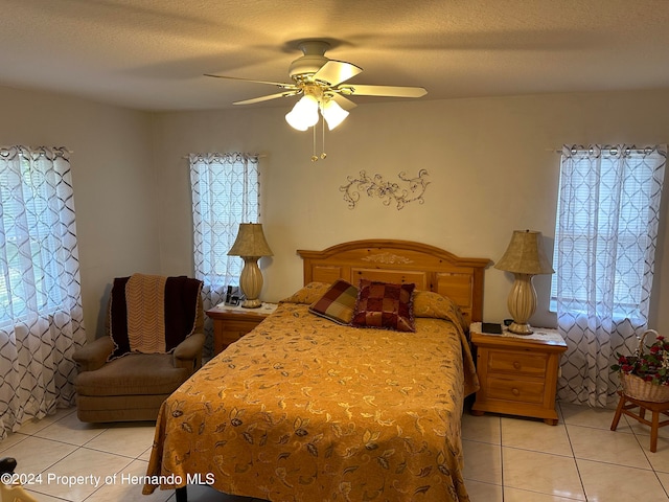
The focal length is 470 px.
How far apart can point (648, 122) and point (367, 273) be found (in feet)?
7.50

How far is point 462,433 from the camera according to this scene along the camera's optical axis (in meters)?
3.16

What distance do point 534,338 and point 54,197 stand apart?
11.7ft

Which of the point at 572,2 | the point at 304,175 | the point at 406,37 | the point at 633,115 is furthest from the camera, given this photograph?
the point at 304,175

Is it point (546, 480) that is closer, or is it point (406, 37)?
point (406, 37)

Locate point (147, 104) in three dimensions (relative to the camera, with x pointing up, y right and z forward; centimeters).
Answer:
(119, -152, 380)

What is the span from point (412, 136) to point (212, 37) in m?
2.05

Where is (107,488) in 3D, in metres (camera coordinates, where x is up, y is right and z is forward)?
(-1.34, -1.28, 2.63)

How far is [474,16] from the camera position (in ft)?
5.82

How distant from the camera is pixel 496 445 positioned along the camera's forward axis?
3.03 m

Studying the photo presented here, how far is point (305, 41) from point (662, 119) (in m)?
2.64

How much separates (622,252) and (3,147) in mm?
4261

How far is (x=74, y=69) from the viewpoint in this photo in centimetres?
264

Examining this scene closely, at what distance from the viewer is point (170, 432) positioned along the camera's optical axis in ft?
7.28

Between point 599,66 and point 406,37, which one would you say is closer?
point 406,37

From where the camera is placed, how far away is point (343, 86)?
2197mm

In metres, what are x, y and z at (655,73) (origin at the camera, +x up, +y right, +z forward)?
(1.03, 1.88, 2.73)

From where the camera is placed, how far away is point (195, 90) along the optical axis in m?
3.23

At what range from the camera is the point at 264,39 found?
206cm

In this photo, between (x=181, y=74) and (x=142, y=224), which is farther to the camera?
(x=142, y=224)

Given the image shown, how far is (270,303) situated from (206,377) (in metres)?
1.72

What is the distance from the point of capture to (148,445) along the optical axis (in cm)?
305

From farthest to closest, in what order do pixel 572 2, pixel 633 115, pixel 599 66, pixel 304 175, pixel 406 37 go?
pixel 304 175 > pixel 633 115 > pixel 599 66 > pixel 406 37 > pixel 572 2
